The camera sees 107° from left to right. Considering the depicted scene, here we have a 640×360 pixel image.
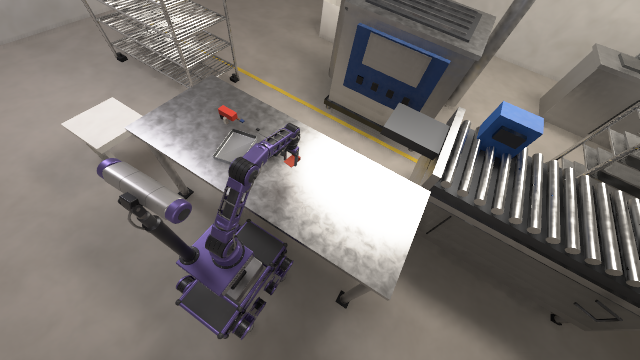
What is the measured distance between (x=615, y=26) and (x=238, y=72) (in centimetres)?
573.3

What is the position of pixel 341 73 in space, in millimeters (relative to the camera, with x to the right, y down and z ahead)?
(247, -1221, 2741)

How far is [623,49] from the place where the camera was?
377.2 cm

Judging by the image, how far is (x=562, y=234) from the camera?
63.37 inches

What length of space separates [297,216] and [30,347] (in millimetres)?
1965

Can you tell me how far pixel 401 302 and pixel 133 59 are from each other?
4309 millimetres

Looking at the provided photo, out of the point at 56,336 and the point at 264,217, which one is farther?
the point at 56,336

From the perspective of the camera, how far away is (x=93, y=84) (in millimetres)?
2868

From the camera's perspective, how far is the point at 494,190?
5.604 ft

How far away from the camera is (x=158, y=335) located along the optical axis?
166.9 cm

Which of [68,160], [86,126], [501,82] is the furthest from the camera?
[501,82]

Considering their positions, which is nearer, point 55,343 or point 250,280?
point 250,280

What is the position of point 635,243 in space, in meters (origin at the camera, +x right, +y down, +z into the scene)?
(2.060, 0.415, 1.561)

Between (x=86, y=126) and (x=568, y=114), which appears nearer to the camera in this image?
(x=86, y=126)

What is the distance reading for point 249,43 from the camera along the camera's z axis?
12.396ft

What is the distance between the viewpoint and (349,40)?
7.977 ft

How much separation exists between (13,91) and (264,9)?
12.125 ft

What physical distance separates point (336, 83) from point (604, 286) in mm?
2796

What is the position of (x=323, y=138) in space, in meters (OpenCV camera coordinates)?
(0.025, -0.299, 1.722)

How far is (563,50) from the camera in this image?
13.521 feet

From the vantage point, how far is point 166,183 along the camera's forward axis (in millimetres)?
2298

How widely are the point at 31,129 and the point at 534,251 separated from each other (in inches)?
179.05

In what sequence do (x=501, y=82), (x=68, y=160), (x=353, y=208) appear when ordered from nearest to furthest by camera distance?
(x=353, y=208) → (x=68, y=160) → (x=501, y=82)
